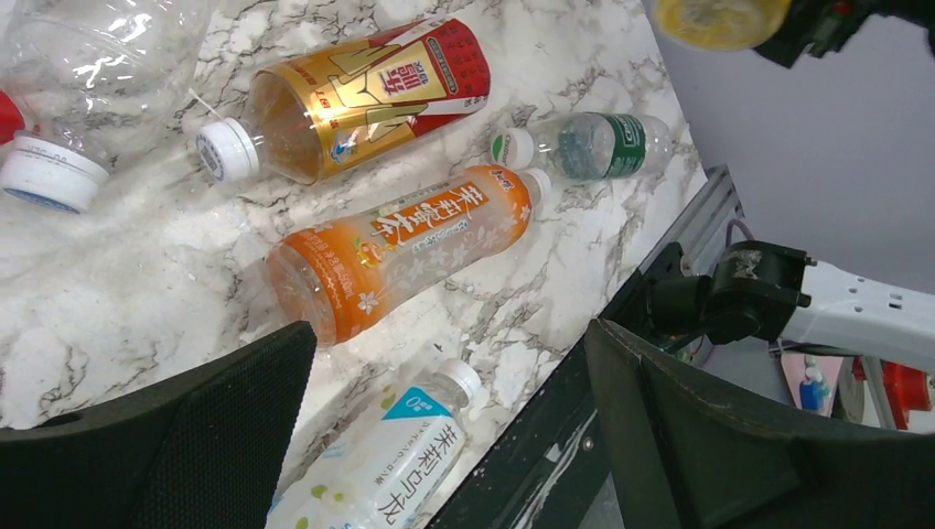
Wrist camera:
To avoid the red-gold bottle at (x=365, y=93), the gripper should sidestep right.
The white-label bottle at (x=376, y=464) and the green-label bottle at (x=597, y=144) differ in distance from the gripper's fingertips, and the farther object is the green-label bottle.
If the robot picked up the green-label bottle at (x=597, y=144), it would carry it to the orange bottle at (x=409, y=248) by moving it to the left in the frame.
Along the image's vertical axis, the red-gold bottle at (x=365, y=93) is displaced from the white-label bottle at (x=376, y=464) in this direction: up.
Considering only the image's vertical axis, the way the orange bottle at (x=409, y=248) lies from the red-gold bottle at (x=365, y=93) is down.
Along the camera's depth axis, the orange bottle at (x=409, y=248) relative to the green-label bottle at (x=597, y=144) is closer.
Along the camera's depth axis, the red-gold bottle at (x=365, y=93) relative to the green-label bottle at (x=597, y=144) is closer.
